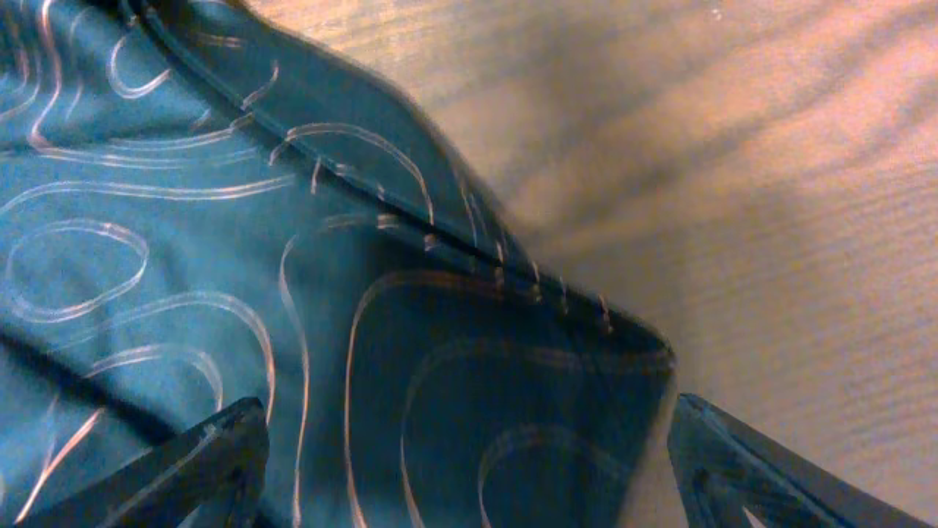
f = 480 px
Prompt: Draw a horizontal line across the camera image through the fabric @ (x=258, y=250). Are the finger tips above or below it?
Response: below

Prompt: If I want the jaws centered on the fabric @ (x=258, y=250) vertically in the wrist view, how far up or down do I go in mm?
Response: 18 up

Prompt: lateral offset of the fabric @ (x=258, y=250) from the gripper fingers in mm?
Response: 59 to the left

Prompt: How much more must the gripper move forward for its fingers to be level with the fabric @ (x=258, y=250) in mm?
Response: 53

